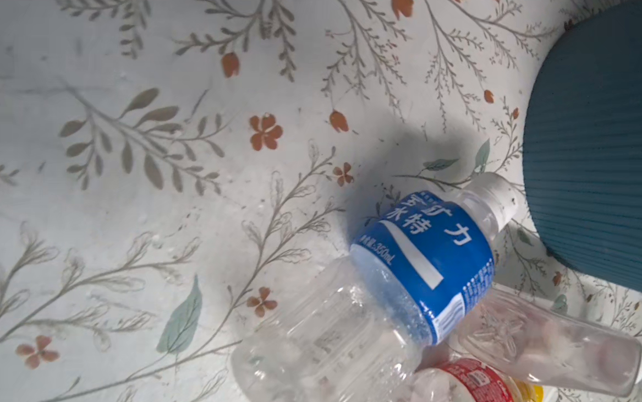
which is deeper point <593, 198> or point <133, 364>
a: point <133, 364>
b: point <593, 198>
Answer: b
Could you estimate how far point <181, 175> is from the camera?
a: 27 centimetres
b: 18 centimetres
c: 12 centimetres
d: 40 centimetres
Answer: b
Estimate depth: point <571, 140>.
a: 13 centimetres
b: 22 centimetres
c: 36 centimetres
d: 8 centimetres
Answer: b
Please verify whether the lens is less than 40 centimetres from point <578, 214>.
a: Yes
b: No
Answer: a
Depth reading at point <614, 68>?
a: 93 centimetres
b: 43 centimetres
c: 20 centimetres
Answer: c
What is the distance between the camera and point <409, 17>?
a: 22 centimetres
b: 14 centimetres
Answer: a
